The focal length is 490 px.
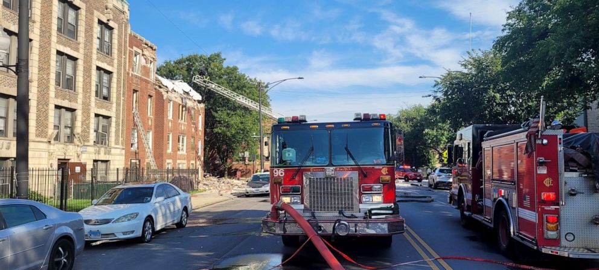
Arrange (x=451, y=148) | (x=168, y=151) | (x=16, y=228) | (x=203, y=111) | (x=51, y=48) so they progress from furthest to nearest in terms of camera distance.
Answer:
1. (x=203, y=111)
2. (x=168, y=151)
3. (x=51, y=48)
4. (x=451, y=148)
5. (x=16, y=228)

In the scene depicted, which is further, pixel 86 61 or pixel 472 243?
pixel 86 61

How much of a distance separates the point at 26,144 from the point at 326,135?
5.92 metres

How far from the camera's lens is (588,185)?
7320 millimetres

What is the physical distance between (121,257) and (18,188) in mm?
2408

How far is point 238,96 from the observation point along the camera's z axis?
189 feet

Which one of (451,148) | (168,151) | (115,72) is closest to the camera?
(451,148)

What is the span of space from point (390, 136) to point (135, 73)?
28.2 meters

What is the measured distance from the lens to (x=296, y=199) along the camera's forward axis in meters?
9.09

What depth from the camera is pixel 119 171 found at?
28578 millimetres

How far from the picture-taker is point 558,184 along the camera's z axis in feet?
23.8

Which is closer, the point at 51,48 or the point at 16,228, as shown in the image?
the point at 16,228

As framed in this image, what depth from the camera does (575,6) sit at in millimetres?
16641

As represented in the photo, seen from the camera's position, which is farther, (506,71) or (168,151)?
(168,151)

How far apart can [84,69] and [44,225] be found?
2038 centimetres

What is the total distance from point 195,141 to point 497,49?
33.2m

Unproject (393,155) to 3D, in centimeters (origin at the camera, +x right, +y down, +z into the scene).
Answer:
(178, 39, 916)

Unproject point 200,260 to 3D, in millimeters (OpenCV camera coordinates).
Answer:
(-1857, 2336, 9070)

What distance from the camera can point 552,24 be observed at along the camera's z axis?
18.8 metres

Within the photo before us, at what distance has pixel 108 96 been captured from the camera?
93.6ft

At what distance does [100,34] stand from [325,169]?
74.3 ft

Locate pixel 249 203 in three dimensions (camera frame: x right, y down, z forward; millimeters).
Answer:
(-2488, 3407, 24234)

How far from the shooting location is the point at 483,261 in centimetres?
862
